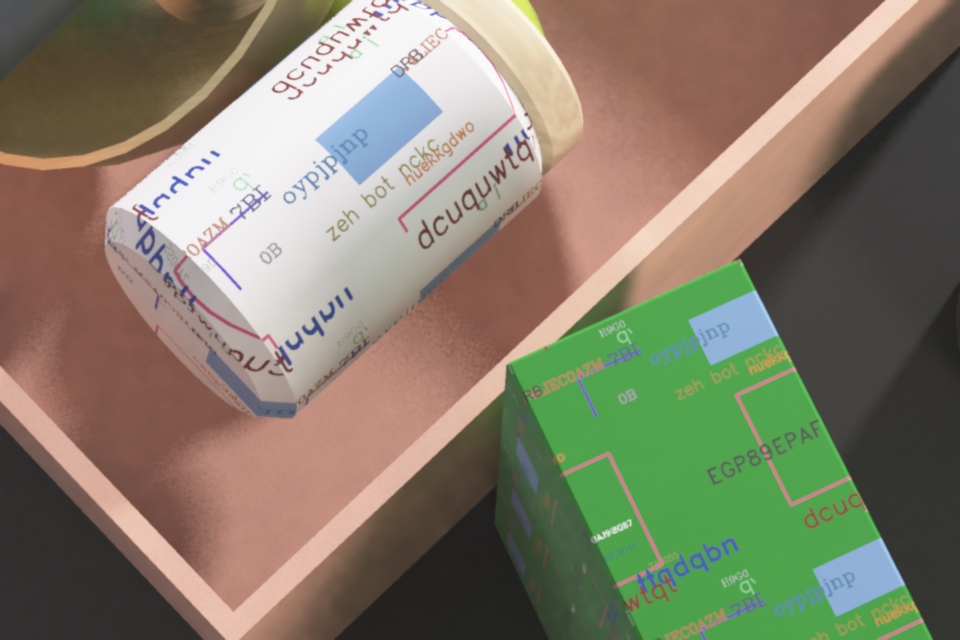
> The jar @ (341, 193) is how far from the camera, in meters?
0.676
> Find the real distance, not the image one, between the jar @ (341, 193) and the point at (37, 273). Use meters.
0.171
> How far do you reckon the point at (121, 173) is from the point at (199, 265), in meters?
0.167
